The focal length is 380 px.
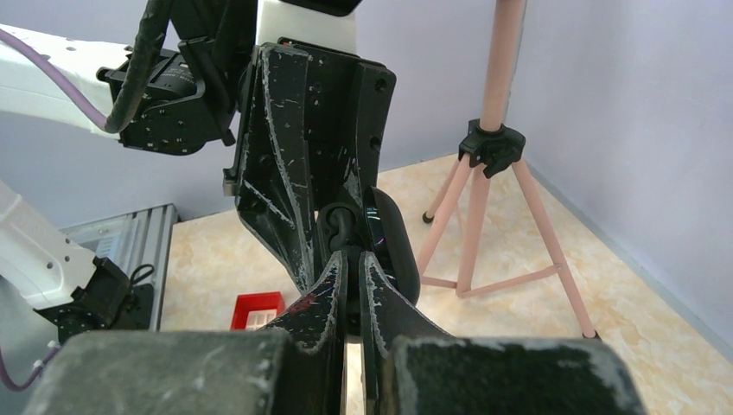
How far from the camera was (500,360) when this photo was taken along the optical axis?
0.032m

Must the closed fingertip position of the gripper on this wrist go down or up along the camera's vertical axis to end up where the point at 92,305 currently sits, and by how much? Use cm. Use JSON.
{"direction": "down", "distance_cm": 9.1}

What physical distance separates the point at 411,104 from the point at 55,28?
59.3 centimetres

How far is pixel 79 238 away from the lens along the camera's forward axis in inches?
27.86

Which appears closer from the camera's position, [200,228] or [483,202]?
[483,202]

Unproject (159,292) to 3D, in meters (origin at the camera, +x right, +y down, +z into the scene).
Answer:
(-0.335, 0.134, 0.600)

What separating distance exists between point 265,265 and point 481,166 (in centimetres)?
40.8

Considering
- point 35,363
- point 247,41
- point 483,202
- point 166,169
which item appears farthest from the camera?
point 166,169

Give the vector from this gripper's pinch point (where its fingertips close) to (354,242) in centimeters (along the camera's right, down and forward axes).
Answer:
(-0.1, -0.6, 1.8)

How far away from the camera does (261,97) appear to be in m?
0.190

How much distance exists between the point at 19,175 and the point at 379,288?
811 millimetres

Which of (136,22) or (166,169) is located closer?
(136,22)

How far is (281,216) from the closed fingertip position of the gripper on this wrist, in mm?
66

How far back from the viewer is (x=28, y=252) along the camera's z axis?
377mm

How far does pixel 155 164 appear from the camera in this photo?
707 mm

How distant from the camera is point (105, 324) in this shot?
17.70 inches

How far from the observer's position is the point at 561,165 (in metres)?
0.703

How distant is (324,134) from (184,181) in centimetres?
62.9

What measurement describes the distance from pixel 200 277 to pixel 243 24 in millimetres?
491

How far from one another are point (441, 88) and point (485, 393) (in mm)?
801

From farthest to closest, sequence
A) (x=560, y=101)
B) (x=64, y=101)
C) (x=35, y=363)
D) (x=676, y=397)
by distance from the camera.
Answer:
(x=560, y=101)
(x=35, y=363)
(x=676, y=397)
(x=64, y=101)

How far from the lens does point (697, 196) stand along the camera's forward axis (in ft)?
1.568

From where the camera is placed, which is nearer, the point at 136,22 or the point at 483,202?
the point at 483,202

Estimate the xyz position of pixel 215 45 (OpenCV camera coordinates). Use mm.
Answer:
(-99, -108, 243)

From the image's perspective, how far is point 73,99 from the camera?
258mm

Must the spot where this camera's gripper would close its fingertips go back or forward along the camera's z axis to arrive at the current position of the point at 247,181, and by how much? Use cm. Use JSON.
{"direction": "forward", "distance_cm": 6.3}

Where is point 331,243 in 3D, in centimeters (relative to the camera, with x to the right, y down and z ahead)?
(-1.6, 1.5, 16.6)
